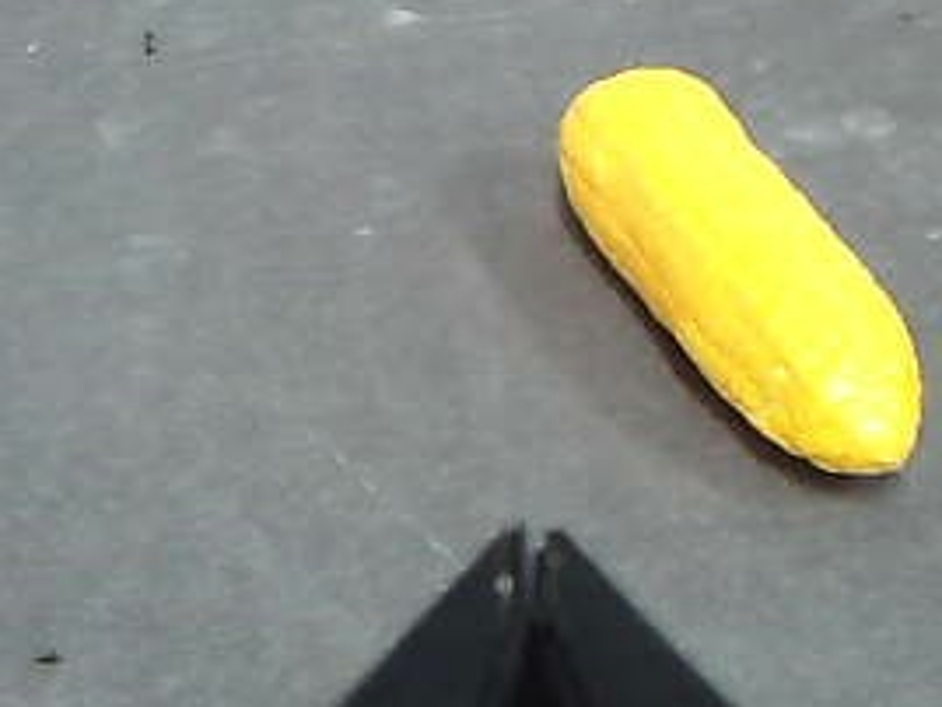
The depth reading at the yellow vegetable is 34 cm.
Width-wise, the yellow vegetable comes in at 4 cm.
